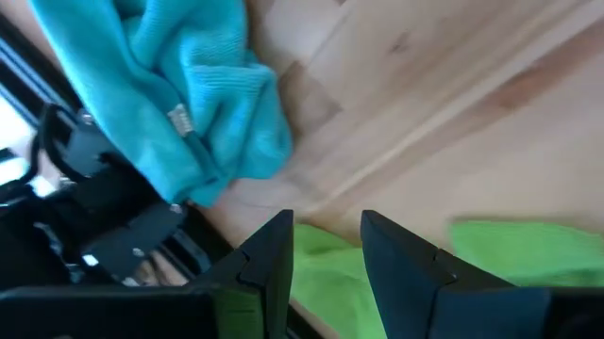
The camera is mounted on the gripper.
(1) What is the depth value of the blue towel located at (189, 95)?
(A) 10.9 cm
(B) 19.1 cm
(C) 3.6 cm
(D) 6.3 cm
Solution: B
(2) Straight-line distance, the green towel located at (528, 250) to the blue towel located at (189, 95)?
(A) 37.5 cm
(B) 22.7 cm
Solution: B
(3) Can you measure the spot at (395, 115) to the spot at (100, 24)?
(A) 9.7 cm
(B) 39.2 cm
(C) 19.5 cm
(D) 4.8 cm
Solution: C
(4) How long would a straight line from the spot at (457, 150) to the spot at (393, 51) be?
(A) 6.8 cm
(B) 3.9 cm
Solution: A
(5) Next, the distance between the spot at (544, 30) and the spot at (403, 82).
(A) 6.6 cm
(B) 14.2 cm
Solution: A
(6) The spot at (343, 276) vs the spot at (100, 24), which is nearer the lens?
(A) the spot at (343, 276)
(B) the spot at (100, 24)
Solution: B
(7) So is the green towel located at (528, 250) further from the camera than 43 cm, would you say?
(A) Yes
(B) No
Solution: B
